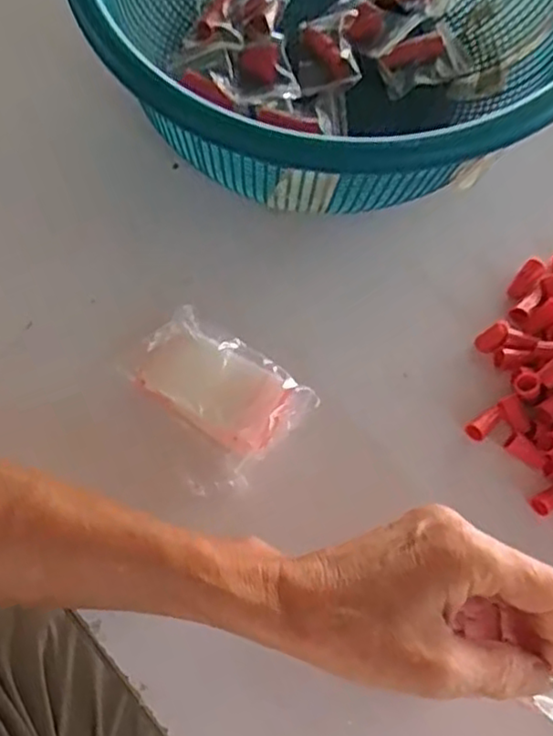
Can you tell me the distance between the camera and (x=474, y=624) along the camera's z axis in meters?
0.32

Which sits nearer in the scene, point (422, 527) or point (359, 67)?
point (422, 527)

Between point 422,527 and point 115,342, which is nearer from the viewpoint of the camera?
point 422,527

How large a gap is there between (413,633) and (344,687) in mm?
89

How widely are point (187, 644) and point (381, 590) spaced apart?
0.397 feet

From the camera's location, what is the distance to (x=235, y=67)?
469 millimetres

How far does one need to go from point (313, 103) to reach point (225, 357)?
185 mm

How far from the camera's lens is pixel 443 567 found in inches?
10.57

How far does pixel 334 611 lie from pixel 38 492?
0.477 feet

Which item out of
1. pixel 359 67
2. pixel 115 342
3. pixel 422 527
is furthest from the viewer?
pixel 359 67

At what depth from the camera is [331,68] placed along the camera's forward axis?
0.47 m

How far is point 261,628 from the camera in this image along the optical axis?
10.66 inches

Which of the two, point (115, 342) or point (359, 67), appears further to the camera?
point (359, 67)

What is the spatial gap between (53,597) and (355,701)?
0.540ft

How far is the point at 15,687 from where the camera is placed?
0.41 metres

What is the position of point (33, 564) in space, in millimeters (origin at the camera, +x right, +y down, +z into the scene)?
(-112, 92, 277)

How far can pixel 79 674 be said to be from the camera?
1.364ft

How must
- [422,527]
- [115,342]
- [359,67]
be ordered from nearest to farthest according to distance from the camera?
[422,527] < [115,342] < [359,67]

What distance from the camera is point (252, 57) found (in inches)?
18.54

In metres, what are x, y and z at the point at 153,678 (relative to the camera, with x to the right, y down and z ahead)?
(-0.064, 0.165, 0.318)

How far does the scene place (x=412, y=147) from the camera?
322mm

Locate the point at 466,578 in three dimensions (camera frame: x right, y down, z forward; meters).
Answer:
(0.075, 0.088, 0.267)
